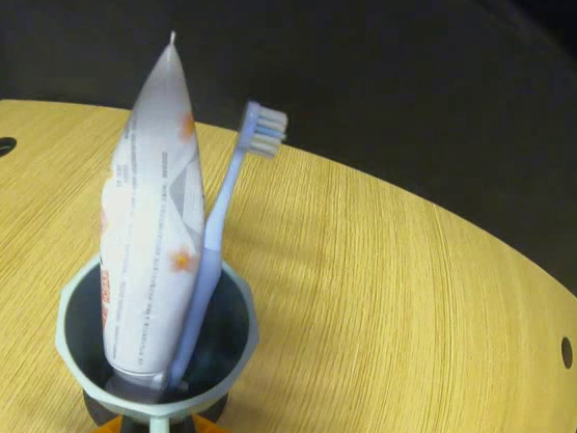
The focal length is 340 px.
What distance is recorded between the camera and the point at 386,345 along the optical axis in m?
0.26

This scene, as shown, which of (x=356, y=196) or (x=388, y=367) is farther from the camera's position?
(x=356, y=196)

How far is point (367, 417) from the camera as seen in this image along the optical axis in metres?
0.21

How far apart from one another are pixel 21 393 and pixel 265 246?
0.782 feet

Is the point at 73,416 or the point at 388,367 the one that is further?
the point at 388,367

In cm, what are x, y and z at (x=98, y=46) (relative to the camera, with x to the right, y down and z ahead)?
(-21.2, -27.5, 33.9)

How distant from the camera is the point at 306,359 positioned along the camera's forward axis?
0.746ft

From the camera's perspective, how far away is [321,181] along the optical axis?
39.3cm

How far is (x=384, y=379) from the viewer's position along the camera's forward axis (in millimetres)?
237

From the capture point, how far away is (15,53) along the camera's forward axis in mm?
315

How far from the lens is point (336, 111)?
395 millimetres

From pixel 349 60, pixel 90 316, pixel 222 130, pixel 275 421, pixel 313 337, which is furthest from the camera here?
pixel 222 130

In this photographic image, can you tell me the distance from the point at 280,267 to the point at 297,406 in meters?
0.13

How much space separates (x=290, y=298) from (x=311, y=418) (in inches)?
4.25

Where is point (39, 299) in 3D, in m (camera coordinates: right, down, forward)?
(-0.182, 0.067, 0.188)

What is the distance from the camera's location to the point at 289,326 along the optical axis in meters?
0.24

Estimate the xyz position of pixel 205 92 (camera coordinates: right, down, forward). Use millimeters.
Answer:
(-88, -181, 392)

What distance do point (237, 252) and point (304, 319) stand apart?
0.281 ft

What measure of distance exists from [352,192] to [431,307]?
0.559ft

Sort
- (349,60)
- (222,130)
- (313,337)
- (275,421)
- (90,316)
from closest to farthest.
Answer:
1. (90,316)
2. (275,421)
3. (313,337)
4. (349,60)
5. (222,130)

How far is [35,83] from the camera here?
1.205 feet

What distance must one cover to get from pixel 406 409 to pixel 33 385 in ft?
0.95

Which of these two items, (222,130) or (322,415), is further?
(222,130)
